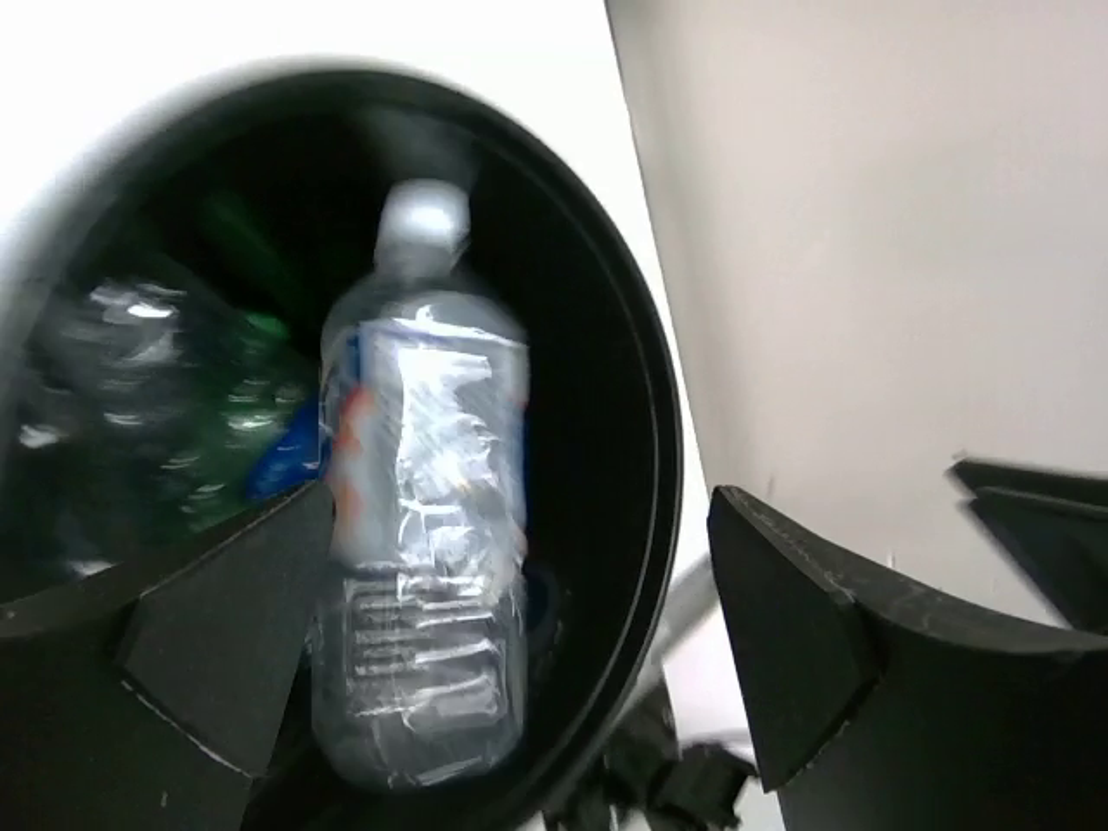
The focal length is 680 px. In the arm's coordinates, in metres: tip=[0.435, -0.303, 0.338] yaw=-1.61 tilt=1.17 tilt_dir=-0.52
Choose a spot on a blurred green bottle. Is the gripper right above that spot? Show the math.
Blurred green bottle: pixel (241, 329)
Where the gripper would land: (191, 486)
Gap right in the image ≈ 0.019 m
Gap up in the image ≈ 0.068 m
Image right, in the arm's axes = (cos(yaw), sin(yaw)) = (cos(-1.61), sin(-1.61)) = (-0.039, -0.999)
Image up, in the arm's axes = (-sin(yaw), cos(yaw)) = (0.999, -0.039)
Move = gap right × image right + gap up × image up = 0.019 × (-0.039, -0.999) + 0.068 × (0.999, -0.039) = (0.067, -0.022) m
Goal = tip + move = (0.435, -0.303) + (0.067, -0.022) = (0.502, -0.325) m
Length of the move = √(0.067² + (-0.022)²) = 0.071 m
Lined up (within 0.02 m)? 0.071 ≥ 0.02, so no
